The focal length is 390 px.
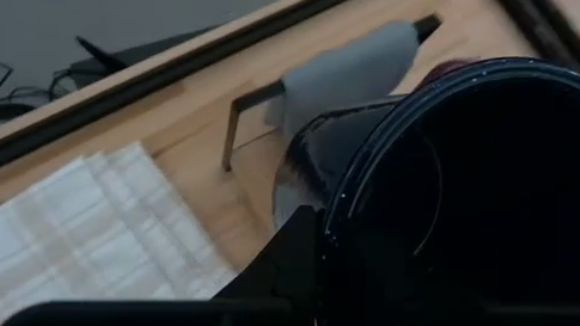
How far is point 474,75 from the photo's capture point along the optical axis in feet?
0.311

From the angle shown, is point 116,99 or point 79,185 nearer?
point 79,185

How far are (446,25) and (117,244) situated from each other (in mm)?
510

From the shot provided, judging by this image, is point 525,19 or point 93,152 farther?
point 525,19

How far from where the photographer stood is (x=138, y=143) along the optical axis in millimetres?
411

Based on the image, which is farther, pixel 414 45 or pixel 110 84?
pixel 110 84

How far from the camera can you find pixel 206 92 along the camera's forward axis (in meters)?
0.452

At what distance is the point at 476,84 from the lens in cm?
9.6

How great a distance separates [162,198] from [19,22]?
1338 mm

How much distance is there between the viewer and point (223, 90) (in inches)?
17.95

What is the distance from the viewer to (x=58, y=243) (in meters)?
0.356

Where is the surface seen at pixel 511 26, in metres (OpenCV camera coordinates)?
(0.338, -0.208, 0.583)

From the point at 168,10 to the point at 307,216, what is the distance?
1.549 metres

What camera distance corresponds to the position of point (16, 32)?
1313 millimetres

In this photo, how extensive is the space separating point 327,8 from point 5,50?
1.290 meters

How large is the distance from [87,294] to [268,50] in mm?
327

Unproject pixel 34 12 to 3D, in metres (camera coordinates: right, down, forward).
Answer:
(-0.897, -0.528, 1.343)

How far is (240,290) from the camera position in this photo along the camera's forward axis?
0.201ft

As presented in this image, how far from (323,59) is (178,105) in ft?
0.711

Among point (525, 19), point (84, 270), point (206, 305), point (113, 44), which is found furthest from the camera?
point (113, 44)

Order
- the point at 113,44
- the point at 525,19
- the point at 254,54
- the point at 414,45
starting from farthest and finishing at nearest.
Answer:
1. the point at 113,44
2. the point at 525,19
3. the point at 254,54
4. the point at 414,45

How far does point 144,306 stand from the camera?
1.39 inches

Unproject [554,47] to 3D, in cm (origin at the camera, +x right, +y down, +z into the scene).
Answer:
(40.3, -17.7, 58.2)
